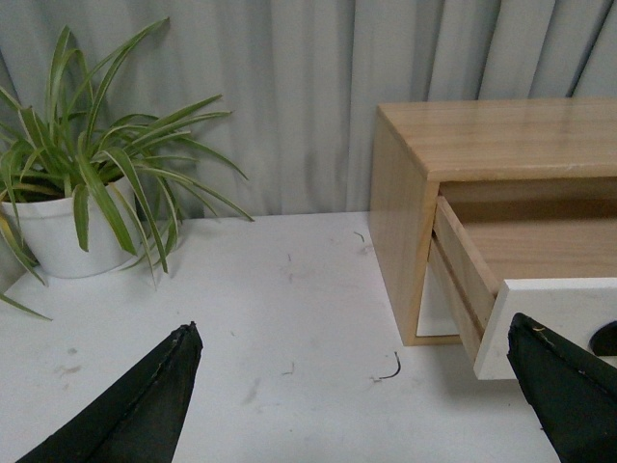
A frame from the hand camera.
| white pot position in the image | 58,232 |
